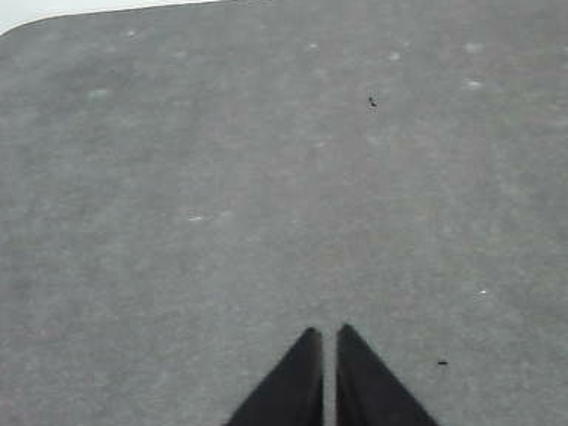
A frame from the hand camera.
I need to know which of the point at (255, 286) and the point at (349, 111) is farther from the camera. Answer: the point at (349, 111)
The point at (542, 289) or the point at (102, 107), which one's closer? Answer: the point at (542, 289)
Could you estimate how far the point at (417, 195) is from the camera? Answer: 0.371 m
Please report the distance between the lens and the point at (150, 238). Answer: 0.367 m
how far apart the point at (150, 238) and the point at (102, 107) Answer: 0.186 m
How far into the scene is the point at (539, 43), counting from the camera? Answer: 0.525 m
